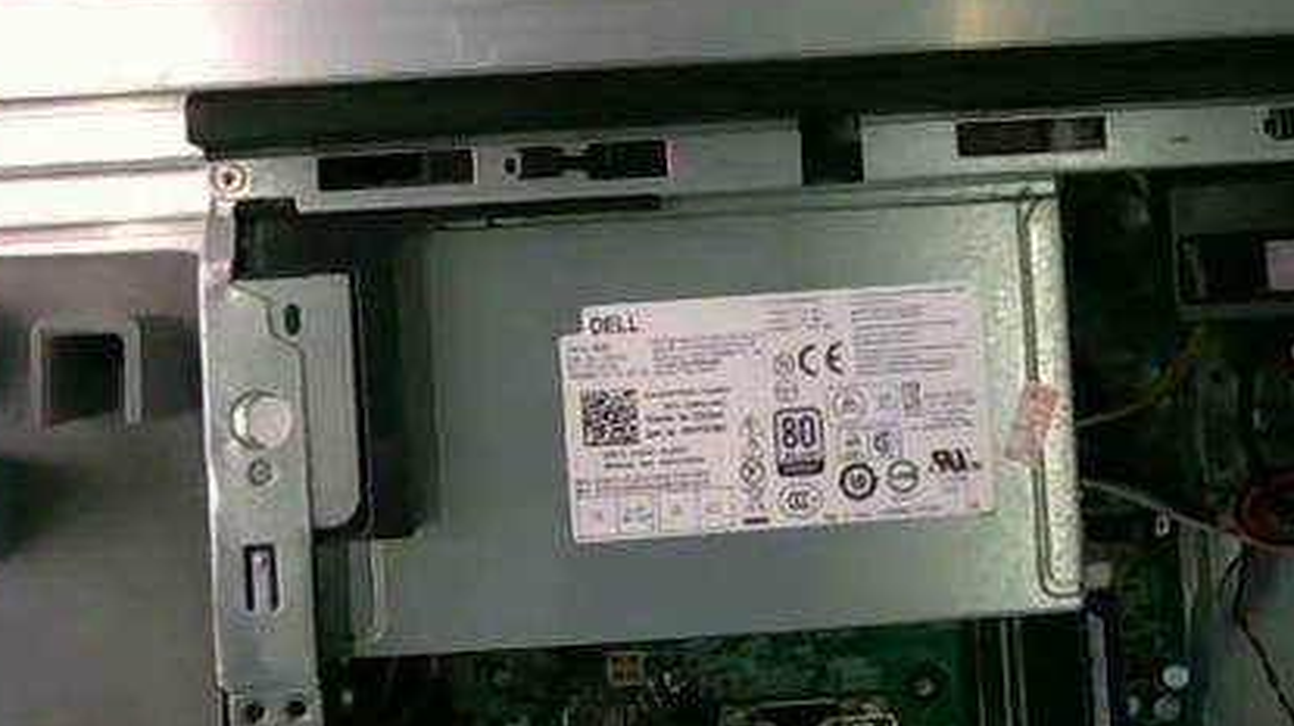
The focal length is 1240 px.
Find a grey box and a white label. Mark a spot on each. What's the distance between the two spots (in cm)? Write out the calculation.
Grey box: at (494, 571), depth ≈ 22.2 cm
White label: at (824, 406), depth ≈ 22.3 cm
Gap across the image ≈ 6.6 cm
Depth gap = 22.3 - 22.2 = 0.1 cm
Distance = √(gap across the image² + depth gap²) = √(6.6² + 0.1²) = 6.6 cm
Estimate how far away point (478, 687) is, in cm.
36.0
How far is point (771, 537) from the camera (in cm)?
22.3
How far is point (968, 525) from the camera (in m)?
0.22
